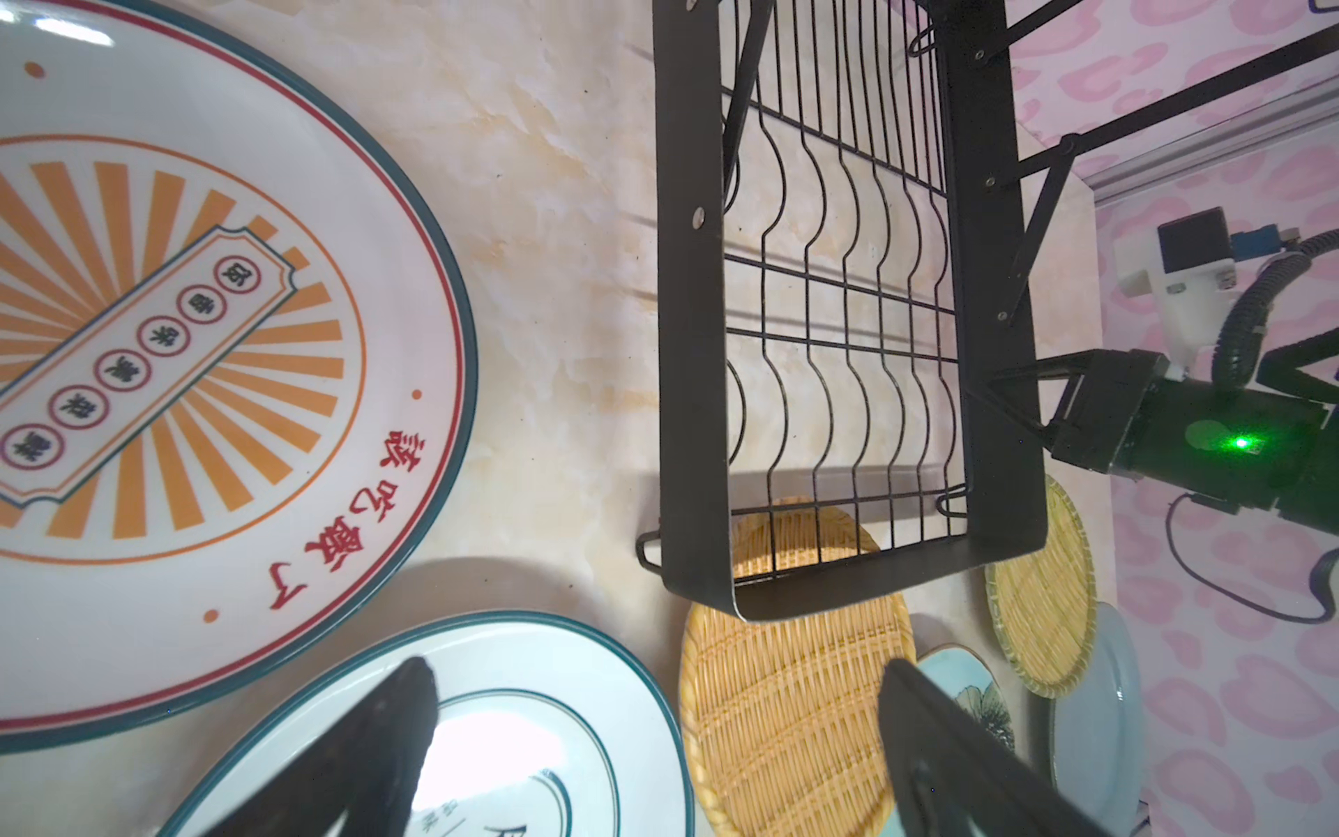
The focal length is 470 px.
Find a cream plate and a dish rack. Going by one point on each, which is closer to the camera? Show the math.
Cream plate: pixel (239, 329), depth ≈ 16.4 cm
Dish rack: pixel (844, 315), depth ≈ 32.6 cm
Compare the depths: 16.4 < 32.6
Answer: cream plate
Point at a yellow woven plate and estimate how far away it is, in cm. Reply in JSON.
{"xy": [1043, 585], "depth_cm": 43.5}
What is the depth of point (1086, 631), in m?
0.437
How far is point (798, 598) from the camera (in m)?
0.225
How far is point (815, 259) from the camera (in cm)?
31.6
